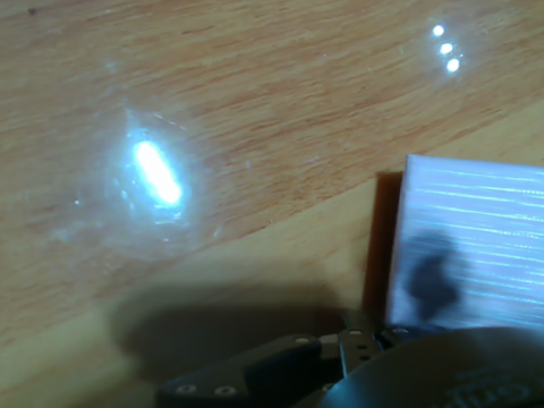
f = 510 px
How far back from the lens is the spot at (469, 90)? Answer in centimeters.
26.0 centimeters
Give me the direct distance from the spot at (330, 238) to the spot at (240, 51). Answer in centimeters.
9.5 centimeters
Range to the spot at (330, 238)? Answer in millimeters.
239 millimeters
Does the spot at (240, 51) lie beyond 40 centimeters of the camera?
no
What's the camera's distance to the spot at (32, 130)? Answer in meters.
0.210 meters
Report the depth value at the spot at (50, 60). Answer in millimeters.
214 millimeters
